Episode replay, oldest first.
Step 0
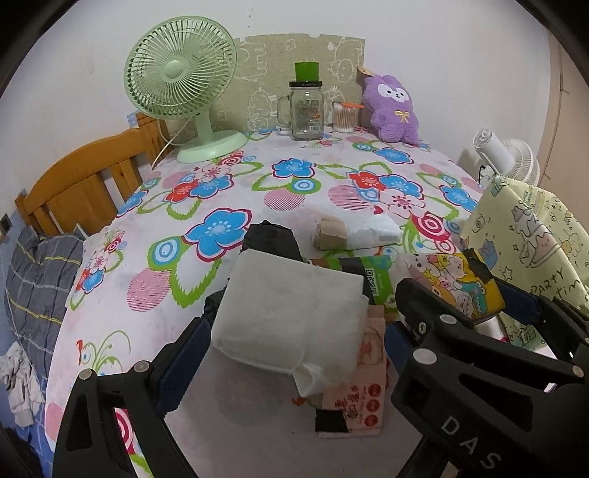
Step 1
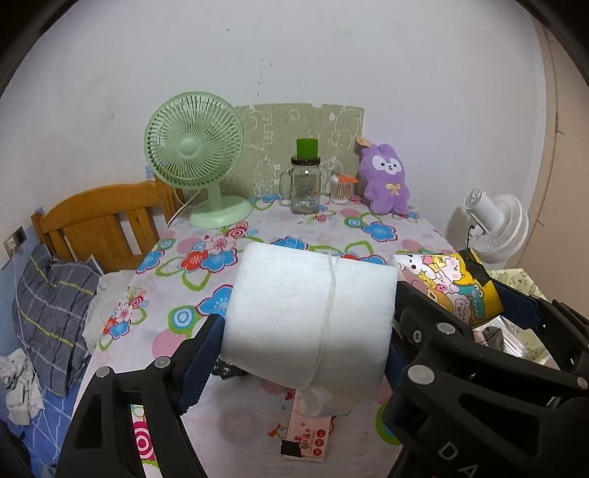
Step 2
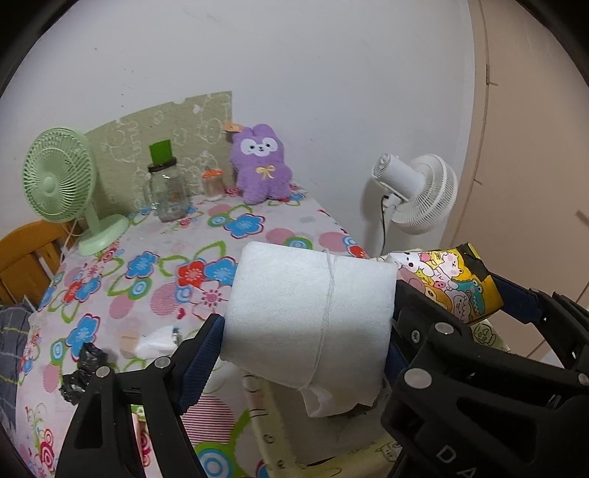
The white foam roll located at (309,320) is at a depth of 3.9 inches.
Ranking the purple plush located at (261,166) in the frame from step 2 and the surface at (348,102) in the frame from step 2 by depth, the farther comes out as the surface at (348,102) in the frame from step 2.
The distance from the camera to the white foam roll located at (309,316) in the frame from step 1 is 3.9 inches.
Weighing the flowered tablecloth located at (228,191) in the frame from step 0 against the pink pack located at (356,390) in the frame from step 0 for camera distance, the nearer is the pink pack.
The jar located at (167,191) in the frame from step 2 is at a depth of 16.9 inches.
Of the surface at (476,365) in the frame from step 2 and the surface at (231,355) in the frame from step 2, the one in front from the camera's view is the surface at (476,365) in the frame from step 2.
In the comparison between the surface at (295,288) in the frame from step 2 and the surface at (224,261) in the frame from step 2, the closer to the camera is the surface at (295,288) in the frame from step 2.
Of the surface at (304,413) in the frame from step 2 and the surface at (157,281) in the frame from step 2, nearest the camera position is the surface at (304,413) in the frame from step 2.
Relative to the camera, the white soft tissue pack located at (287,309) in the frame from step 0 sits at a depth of 5.0 inches.
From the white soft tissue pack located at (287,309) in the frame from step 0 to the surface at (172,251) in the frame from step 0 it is 6.9 inches.
